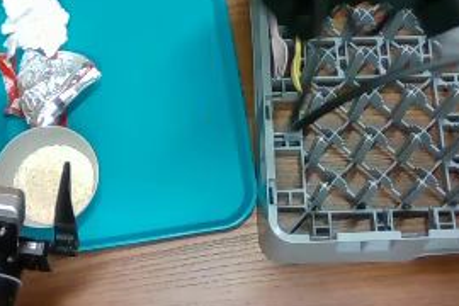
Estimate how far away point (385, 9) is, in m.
0.44
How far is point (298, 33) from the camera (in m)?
0.56
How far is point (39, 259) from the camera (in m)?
0.69
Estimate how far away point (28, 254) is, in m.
0.69
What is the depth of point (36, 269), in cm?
73.2
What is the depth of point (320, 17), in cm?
57.2
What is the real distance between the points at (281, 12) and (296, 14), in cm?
1.3
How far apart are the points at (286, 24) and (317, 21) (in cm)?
2.7
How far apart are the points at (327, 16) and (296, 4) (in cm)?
2.9
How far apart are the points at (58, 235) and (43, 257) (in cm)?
3.2
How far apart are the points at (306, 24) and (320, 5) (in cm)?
1.8
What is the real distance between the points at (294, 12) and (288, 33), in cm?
1.6
